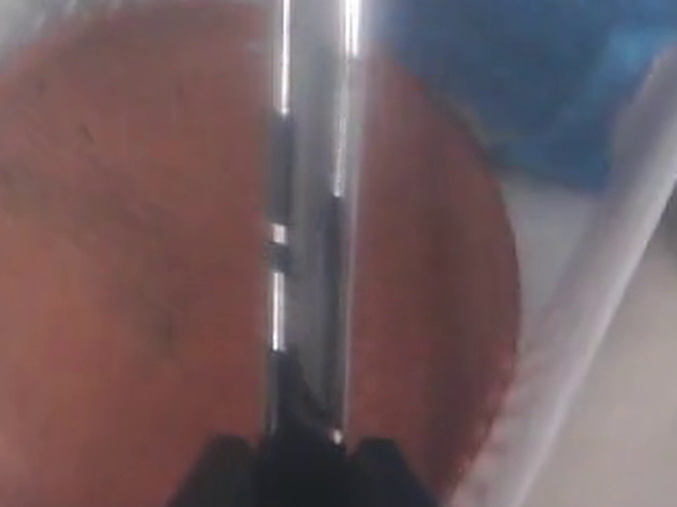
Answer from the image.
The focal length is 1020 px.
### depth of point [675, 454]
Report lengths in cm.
about 26.3 centimetres

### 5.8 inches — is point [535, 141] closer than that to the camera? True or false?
false

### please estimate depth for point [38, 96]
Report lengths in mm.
about 231 millimetres

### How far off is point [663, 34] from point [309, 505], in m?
about 0.130 metres

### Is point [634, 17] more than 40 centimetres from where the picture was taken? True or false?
false

